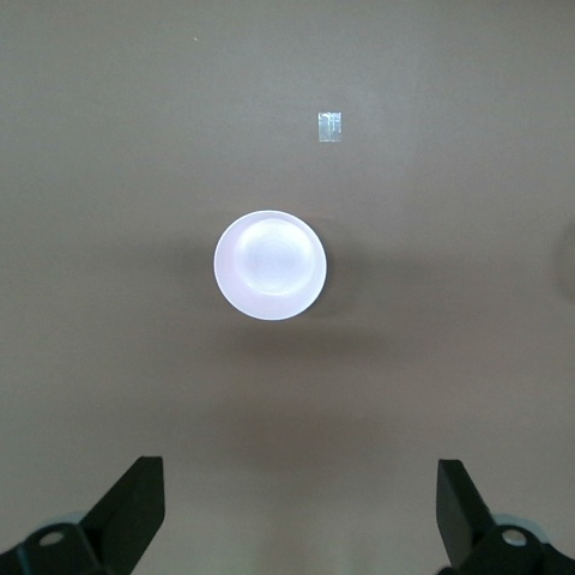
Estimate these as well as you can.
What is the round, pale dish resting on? A plain grey-brown surface.
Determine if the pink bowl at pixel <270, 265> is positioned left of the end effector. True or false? true
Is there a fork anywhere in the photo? No, there isn't.
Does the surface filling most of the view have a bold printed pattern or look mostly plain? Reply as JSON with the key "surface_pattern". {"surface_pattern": "mostly plain"}
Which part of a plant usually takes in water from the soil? The roots.
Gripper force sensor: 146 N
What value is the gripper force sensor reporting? The gripper force sensor reads 146 N.
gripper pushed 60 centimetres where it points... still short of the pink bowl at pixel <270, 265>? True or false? false
